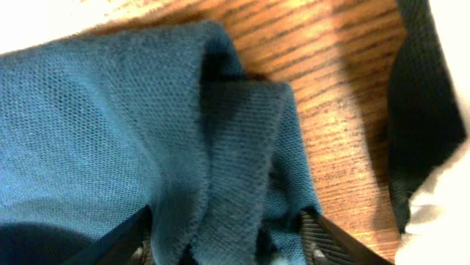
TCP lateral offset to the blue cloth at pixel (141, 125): left 2.3 centimeters
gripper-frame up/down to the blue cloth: up 4.7 centimeters
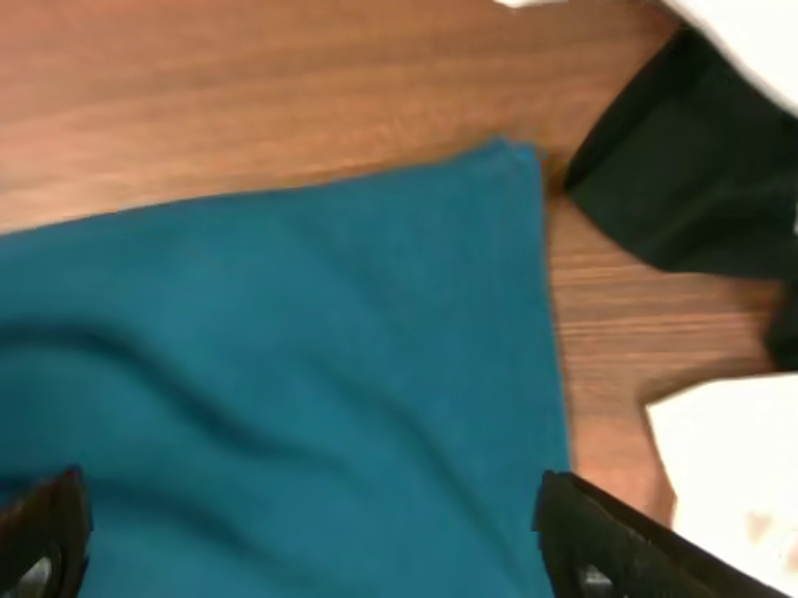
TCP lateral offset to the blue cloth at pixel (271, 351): left 2.6 centimeters
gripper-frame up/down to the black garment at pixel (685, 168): up 3.0 centimeters
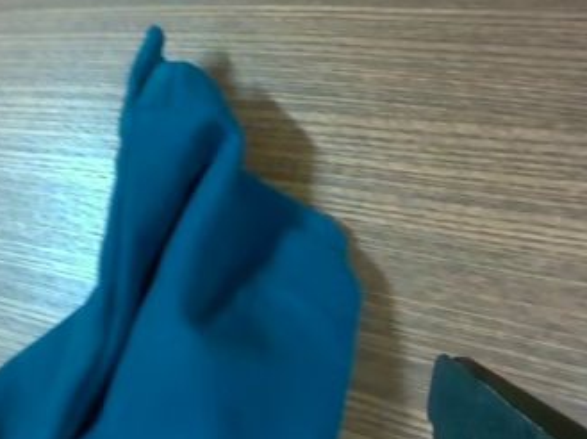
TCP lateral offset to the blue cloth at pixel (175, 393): left 1.1 centimeters
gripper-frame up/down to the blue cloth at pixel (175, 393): down 6.2 centimeters
